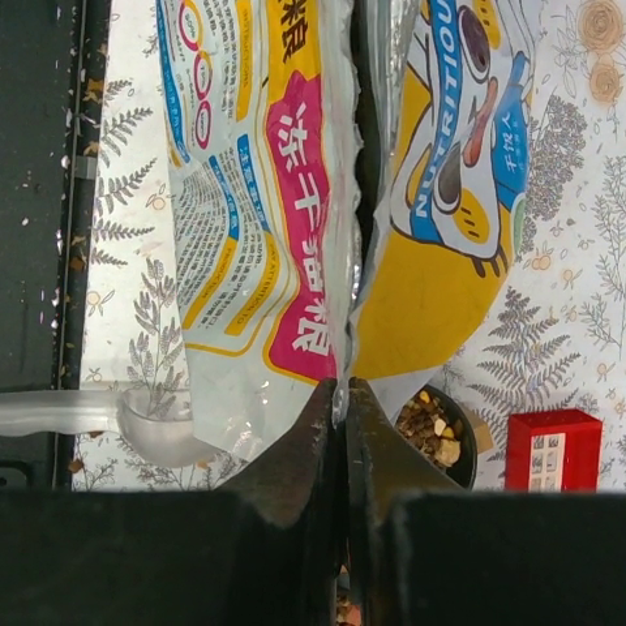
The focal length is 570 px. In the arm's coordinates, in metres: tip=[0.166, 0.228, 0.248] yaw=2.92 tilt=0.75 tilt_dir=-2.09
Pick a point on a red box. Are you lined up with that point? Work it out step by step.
Red box: pixel (554, 437)
Spot straight below the gripper: (252, 291)
Error right in the picture ≈ 0.225 m
Error up in the picture ≈ -0.119 m
Picture right, in the arm's axes = (cos(yaw), sin(yaw)) = (cos(2.92), sin(2.92)) = (-0.976, 0.220)
Picture up, in the arm's axes = (-sin(yaw), cos(yaw)) = (-0.220, -0.976)
Move = error right × picture right + error up × picture up = 0.225 × (-0.976, 0.220) + (-0.119) × (-0.220, -0.976) = (-0.193, 0.166) m
Goal = tip + move = (0.166, 0.228) + (-0.193, 0.166) = (-0.027, 0.394) m
Length of the move = √((-0.193)² + 0.166²) = 0.255 m
Lined up (within 0.02 m)? 0.255 ≥ 0.02, so no
